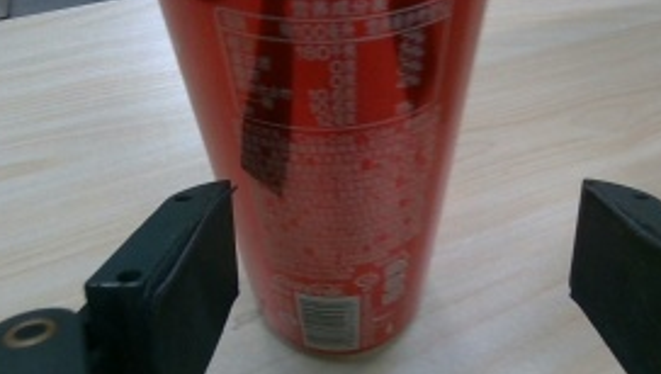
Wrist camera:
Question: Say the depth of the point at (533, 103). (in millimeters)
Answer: about 229 mm

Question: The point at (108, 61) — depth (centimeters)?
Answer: about 25.4 cm

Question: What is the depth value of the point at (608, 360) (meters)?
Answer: about 0.157 m

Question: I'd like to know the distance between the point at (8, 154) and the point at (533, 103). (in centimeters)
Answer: about 22.1 cm

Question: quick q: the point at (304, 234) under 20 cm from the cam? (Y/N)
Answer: Y

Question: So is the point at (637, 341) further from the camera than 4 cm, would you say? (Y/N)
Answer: Y

